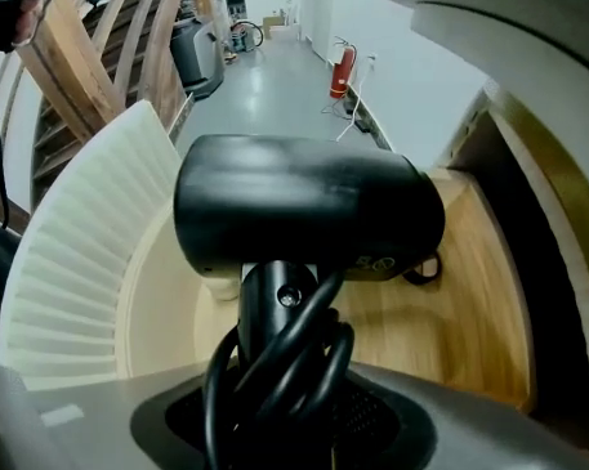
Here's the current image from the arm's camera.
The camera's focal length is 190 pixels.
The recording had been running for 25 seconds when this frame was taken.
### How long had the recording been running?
25 seconds

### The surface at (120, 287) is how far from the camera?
Depth: 11.0 cm.

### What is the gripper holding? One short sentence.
It is holding a black hair dryer.

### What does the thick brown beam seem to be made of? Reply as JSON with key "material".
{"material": "wood"}

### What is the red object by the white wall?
a fire extinguisher

